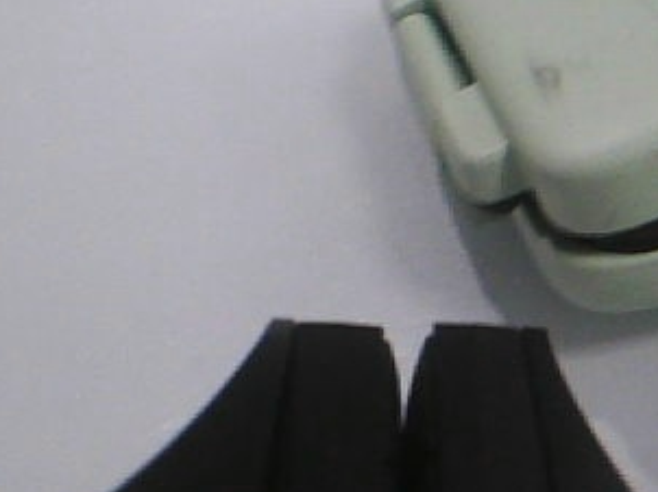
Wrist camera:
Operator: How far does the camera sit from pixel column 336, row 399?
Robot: 10.2 centimeters
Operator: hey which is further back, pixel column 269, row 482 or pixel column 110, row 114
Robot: Pixel column 110, row 114
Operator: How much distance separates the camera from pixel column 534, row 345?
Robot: 11.0 centimeters
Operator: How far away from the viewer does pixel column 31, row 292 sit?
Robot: 52.2 centimeters
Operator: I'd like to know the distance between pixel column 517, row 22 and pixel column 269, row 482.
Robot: 35.1 centimeters
